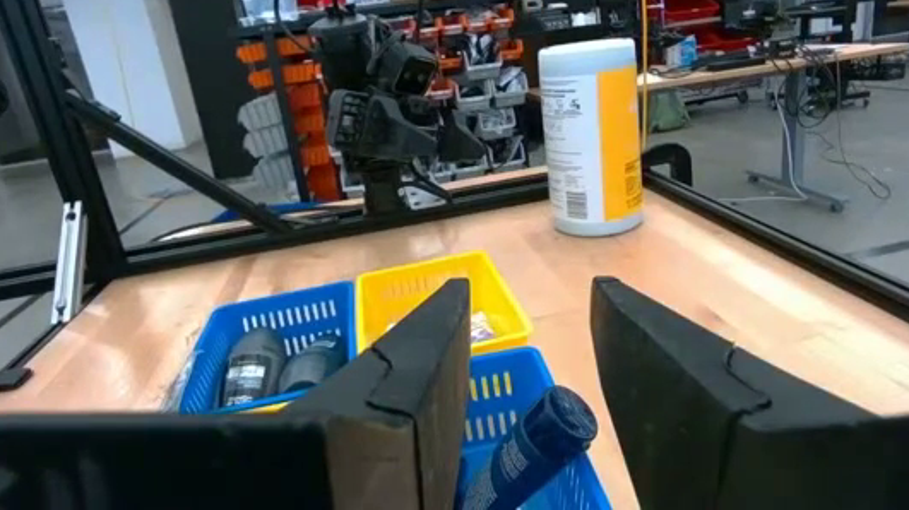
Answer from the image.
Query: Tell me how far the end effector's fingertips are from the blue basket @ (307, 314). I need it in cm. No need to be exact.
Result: about 34 centimetres
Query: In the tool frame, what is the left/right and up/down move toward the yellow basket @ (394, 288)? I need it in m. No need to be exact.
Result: 0.08 metres left and 0.17 metres down
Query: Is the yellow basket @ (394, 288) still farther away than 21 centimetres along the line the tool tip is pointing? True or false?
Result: true
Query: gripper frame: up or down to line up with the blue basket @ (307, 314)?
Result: down
